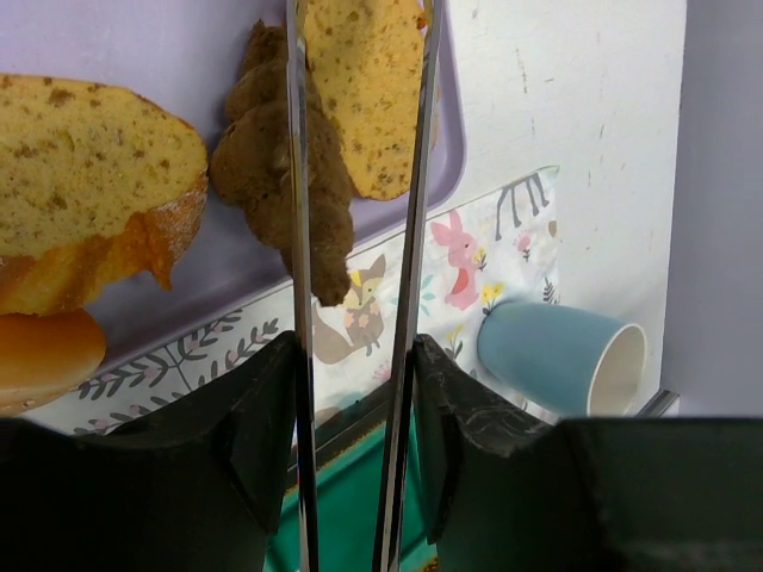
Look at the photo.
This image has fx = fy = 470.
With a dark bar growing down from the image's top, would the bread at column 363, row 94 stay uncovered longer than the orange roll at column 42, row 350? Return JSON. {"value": "no"}
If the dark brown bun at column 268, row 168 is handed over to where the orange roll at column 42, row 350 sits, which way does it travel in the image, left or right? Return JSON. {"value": "left"}
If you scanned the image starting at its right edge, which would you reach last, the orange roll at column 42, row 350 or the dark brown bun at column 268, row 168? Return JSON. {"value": "the orange roll"}
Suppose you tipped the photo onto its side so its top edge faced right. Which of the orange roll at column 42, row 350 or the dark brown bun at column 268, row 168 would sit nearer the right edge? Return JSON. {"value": "the dark brown bun"}
